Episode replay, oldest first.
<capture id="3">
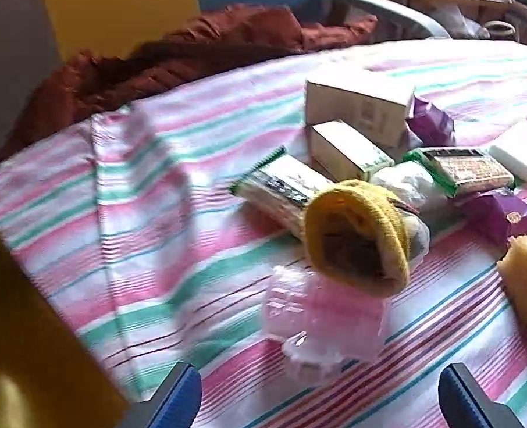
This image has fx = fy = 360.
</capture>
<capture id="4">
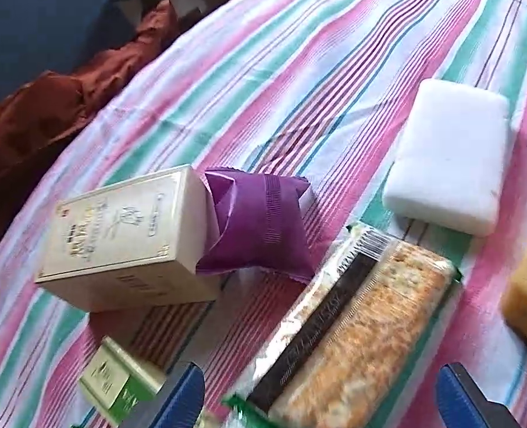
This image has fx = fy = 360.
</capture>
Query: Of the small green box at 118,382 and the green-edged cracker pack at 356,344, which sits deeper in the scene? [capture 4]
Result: the small green box
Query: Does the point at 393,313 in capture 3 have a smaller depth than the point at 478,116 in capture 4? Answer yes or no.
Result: no
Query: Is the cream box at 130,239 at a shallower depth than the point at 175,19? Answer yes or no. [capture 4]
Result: yes
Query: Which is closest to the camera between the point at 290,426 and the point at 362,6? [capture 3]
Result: the point at 290,426
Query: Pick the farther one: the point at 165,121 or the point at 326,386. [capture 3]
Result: the point at 165,121
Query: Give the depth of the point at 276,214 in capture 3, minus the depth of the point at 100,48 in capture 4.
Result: -48.4 cm
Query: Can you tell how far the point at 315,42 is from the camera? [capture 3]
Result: approx. 55.9 cm
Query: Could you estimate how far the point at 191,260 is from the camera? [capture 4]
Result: approx. 15.4 cm
